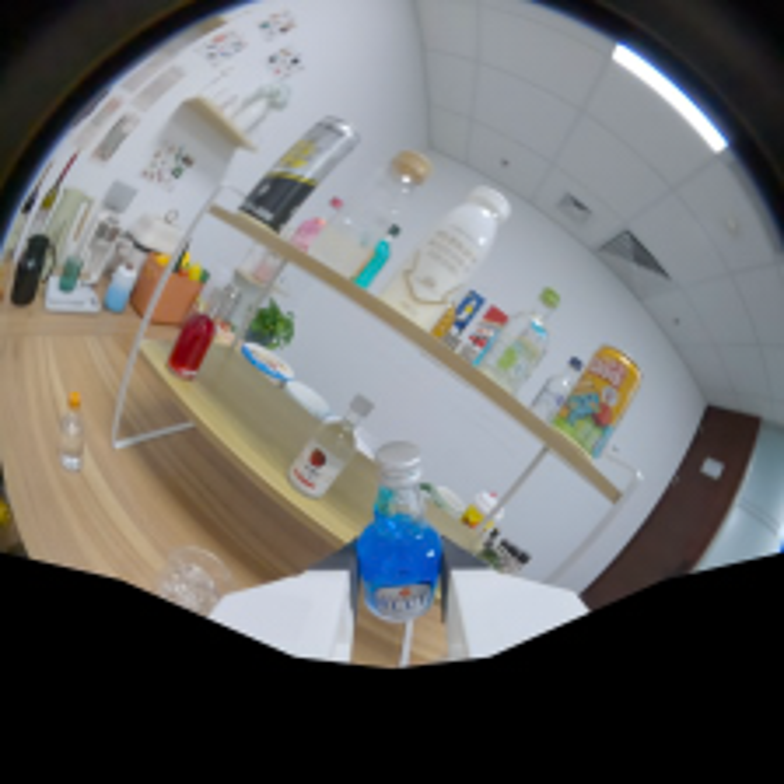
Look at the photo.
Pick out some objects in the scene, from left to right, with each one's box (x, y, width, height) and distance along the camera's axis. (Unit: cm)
1. brown box: [130, 256, 73, 70], 62.5 cm
2. clear drinking glass: [158, 546, 76, 70], 19.6 cm
3. red liquid bottle: [168, 287, 70, 95], 25.3 cm
4. green potted plant: [245, 298, 49, 52], 139.2 cm
5. white bottle: [290, 396, 84, 101], 24.2 cm
6. clear glass bottle: [290, 196, 53, 56], 33.6 cm
7. clear glass bottle: [312, 150, 118, 126], 23.3 cm
8. clear glass bottle: [354, 224, 45, 66], 33.6 cm
9. white bottle: [382, 186, 129, 146], 21.7 cm
10. bottle with green cap: [480, 287, 80, 109], 21.7 cm
11. white bottle: [532, 357, 49, 67], 31.3 cm
12. yellow drink can: [553, 346, 87, 112], 20.1 cm

